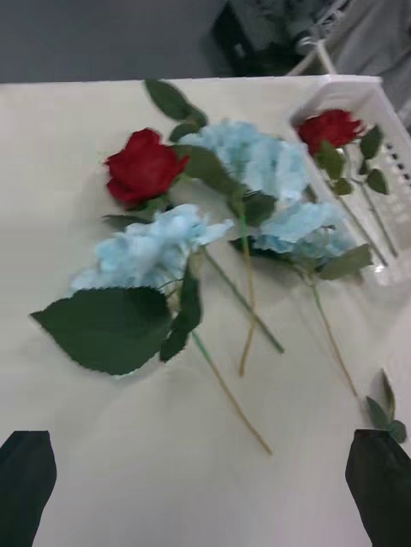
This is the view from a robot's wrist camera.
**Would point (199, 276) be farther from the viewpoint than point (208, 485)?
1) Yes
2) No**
1) Yes

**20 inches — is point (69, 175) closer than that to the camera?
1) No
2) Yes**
2) Yes

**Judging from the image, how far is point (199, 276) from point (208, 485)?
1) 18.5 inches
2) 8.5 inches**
2) 8.5 inches

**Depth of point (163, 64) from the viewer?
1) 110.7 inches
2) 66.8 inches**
2) 66.8 inches

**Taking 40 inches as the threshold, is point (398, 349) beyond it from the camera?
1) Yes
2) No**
2) No

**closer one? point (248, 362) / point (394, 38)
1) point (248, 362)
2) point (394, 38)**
1) point (248, 362)

